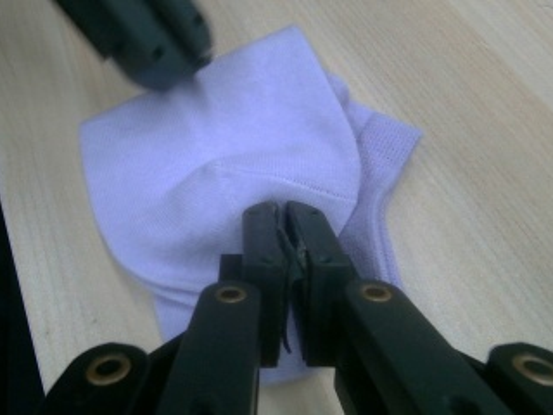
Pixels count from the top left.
point [500, 177] depth (from camera) = 5.2 in
Euclidean distance point [443, 303] to point [88, 35] = 5.1 in
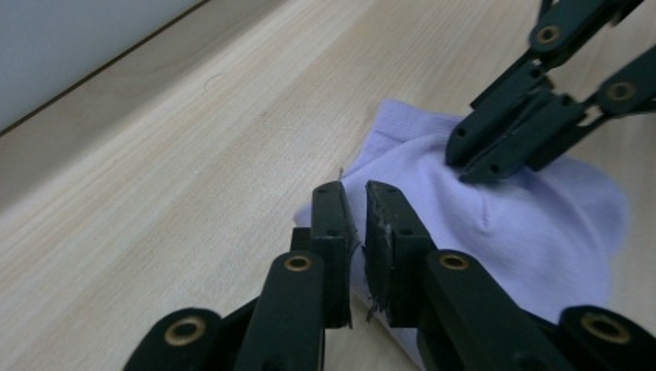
point [126, 122] depth (from camera) = 5.6 in
Euclidean distance point [44, 180] to point [146, 217] = 1.7 in
